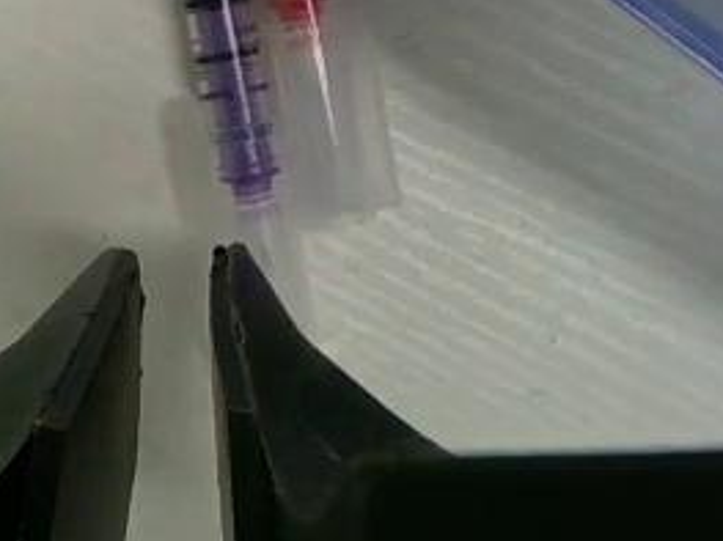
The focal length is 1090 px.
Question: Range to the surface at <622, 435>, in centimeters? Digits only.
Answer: 17.4

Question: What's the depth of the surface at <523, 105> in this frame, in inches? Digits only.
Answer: 6.3

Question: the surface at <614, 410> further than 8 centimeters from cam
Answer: Yes

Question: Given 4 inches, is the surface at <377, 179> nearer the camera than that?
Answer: No

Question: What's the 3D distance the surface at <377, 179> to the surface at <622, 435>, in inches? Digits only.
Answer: 2.1

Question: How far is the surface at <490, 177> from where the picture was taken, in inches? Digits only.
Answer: 6.4

